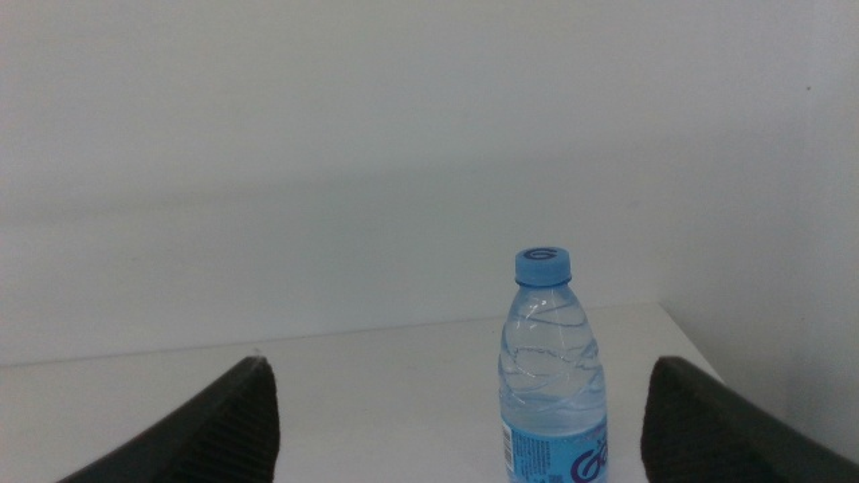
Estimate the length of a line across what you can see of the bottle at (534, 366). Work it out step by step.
Physical size ~ 6.1 cm
Endpoints: (498, 368), (600, 363)
Size in pixels = sqrt((600 - 498)**2 + (368 - 363)**2) = 102 px
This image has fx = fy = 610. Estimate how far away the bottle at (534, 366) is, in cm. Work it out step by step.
Depth = focal length * physical size / size in pixels = 610 * 6.1 / 102 = 36.5 cm
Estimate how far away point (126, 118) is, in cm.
60.4
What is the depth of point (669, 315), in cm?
64.0
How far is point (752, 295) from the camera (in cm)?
65.4
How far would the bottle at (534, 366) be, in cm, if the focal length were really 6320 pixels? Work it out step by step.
Depth = focal length * physical size / size in pixels = 6320 * 6.1 / 102 = 378.0 cm
